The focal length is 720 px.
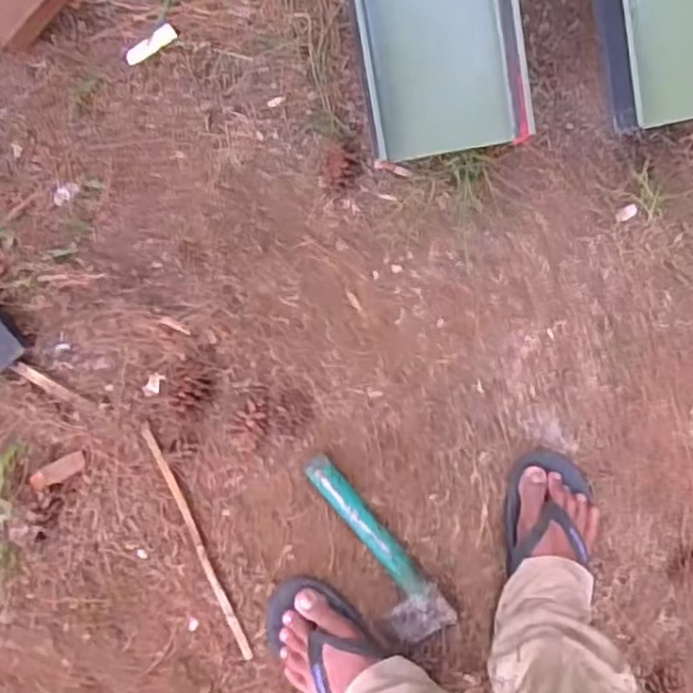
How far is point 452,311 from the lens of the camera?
865mm

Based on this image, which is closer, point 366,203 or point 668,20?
point 668,20

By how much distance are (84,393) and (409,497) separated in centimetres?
41.4

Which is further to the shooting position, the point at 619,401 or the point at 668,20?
the point at 619,401

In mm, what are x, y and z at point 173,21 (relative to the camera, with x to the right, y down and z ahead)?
(-195, -366, 813)

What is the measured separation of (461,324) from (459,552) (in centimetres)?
28.4

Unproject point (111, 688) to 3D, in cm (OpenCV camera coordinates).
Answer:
(-29.2, 42.6, 89.8)

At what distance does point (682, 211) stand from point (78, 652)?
2.975 feet

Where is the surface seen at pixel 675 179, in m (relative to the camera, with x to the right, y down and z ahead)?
(0.384, -0.195, 0.842)

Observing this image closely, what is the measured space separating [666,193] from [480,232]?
22.1 centimetres

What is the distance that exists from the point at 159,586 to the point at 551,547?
18.74 inches

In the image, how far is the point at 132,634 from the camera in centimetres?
89.4

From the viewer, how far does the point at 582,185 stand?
2.764 ft

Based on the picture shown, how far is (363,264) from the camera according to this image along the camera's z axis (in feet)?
2.81

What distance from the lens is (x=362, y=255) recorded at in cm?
85.6

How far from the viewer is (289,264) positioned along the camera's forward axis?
33.83 inches

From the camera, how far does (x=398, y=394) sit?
87.9 centimetres

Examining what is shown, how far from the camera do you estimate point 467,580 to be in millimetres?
903

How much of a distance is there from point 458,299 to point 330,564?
0.36 m

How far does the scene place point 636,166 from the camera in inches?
33.00
